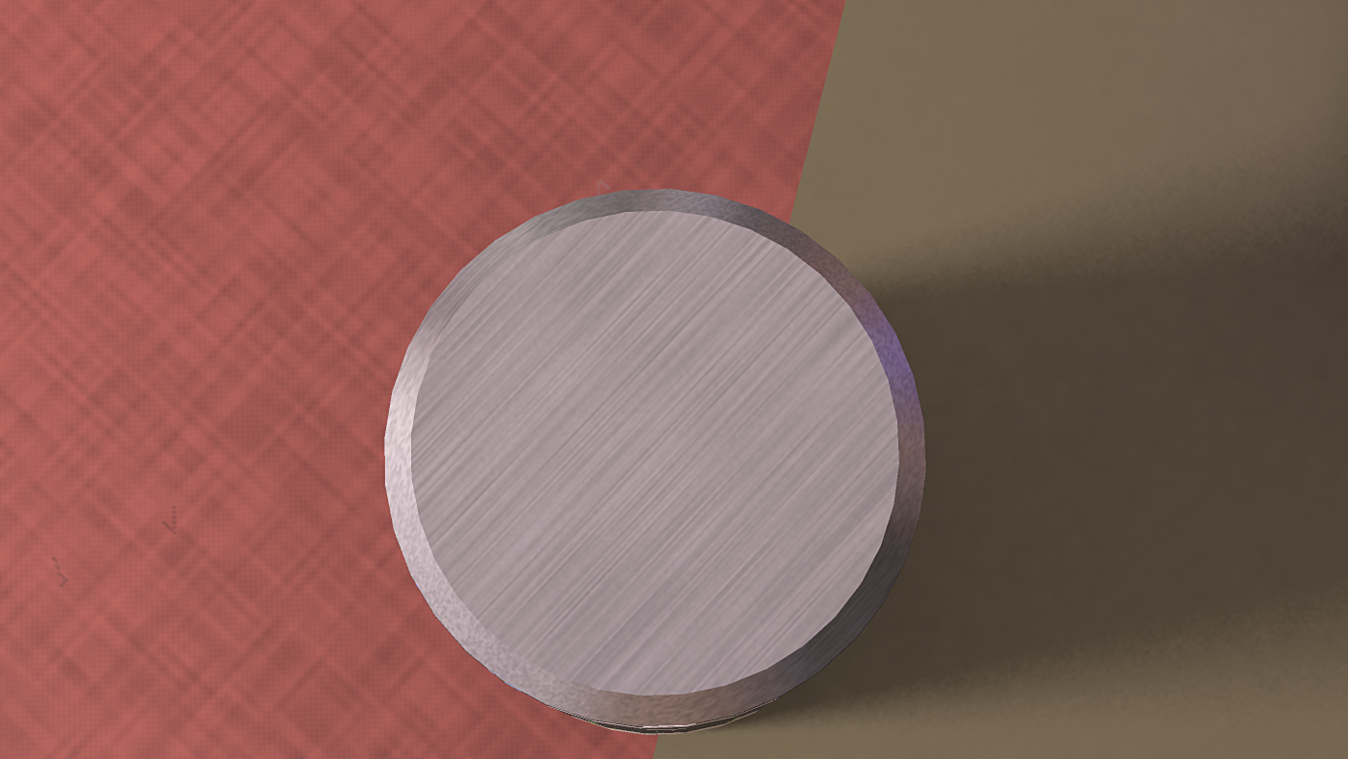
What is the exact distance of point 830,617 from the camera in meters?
0.327

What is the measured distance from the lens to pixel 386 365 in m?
0.445

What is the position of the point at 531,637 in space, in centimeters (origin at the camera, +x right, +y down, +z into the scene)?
(-1.9, 3.4, 32.7)

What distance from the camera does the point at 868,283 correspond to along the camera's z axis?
0.446 m

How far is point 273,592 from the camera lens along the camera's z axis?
0.438 metres

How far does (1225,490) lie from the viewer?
1.444ft

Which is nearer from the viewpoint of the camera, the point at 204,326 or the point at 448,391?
the point at 448,391

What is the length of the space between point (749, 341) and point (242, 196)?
0.491 feet

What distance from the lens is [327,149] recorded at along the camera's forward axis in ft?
1.479

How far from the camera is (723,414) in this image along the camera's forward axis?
1.087ft

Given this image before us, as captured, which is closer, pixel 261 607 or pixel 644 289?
pixel 644 289

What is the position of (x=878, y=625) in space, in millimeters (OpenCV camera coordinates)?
(36, 44, 436)

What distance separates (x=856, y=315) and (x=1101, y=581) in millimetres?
125

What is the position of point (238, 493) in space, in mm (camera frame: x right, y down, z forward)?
(-78, 21, 441)

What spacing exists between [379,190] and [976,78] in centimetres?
11.2

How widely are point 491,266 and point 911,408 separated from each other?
0.199ft

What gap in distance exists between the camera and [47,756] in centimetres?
43.4

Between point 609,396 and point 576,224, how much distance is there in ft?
0.079

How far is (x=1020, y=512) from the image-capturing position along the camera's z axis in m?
0.440

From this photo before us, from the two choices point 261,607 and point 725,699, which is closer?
point 725,699

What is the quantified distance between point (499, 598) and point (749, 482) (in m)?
0.037
